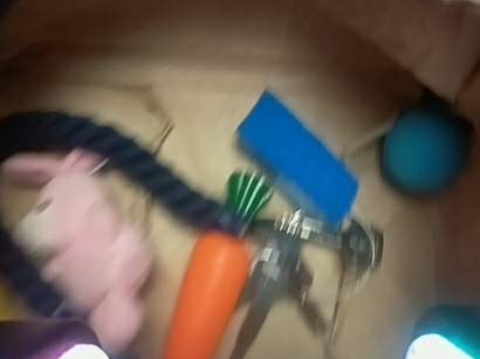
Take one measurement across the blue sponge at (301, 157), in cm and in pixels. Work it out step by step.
Physical size ≈ 2.9 cm
Edges: (278, 181), (319, 140)
Size in the image = √((319 - 278)² + (181 - 140)²) = 58 px
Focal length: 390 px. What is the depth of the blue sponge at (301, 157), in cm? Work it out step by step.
Distance = focal length · physical size / size in the image = 390 · 2.9 / 58 = 19.5 cm
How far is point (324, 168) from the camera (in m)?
0.190
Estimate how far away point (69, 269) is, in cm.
15.9
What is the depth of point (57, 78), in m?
0.199
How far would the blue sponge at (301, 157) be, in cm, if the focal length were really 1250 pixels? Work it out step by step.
Distance = focal length · physical size / size in the image = 1250 · 2.9 / 58 = 62.5 cm
